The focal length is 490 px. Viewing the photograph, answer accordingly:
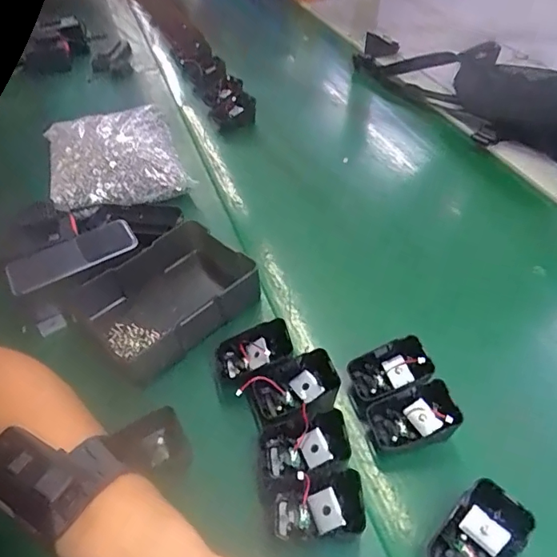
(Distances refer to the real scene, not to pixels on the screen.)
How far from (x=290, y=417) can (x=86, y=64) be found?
0.836 m

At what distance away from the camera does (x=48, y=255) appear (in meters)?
0.506

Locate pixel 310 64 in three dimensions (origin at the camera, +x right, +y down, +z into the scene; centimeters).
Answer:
(6.3, -42.5, 97.1)

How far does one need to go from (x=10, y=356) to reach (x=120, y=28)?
87.4 centimetres

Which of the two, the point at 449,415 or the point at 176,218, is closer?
the point at 449,415

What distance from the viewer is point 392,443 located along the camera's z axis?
0.397m

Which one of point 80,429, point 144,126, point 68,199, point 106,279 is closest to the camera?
point 80,429

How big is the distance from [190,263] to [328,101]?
1.868ft

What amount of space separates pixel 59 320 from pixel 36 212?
137 millimetres

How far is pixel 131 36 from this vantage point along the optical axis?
3.251ft

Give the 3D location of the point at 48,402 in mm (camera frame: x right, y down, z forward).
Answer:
(-151, 81, 321)

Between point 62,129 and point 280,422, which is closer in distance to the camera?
point 280,422

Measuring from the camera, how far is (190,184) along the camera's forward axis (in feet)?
2.044

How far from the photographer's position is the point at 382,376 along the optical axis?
43.7 cm

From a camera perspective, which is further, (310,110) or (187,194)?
(310,110)

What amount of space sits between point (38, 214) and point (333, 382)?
1.262 feet

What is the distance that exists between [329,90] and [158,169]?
0.493m

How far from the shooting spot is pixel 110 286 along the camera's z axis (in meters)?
0.511

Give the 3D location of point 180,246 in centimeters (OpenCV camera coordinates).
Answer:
(-11.4, -3.7, 57.1)

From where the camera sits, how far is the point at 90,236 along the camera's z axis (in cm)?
52.4

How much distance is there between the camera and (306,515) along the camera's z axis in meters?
0.351

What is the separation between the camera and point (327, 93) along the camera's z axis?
0.966 meters

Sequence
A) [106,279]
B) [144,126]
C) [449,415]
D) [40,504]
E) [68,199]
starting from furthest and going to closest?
[144,126], [68,199], [106,279], [449,415], [40,504]
